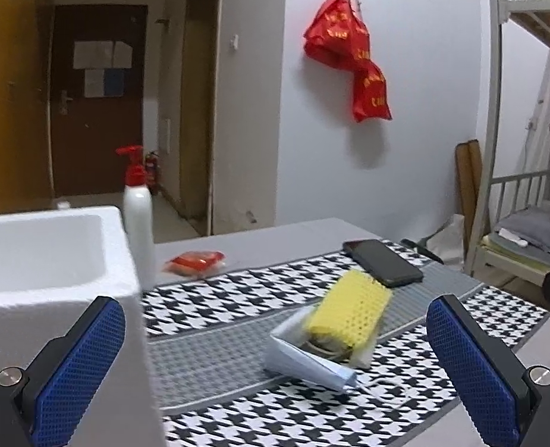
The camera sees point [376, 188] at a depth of 1.9 m.
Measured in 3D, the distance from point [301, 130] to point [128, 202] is 1.2 m.
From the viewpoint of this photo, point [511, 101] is 2.0 m away.
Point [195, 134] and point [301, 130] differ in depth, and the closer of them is point [301, 130].
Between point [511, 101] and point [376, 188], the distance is 1.2 m.
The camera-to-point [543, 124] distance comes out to 1.8 m.
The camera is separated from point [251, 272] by 0.6 m.
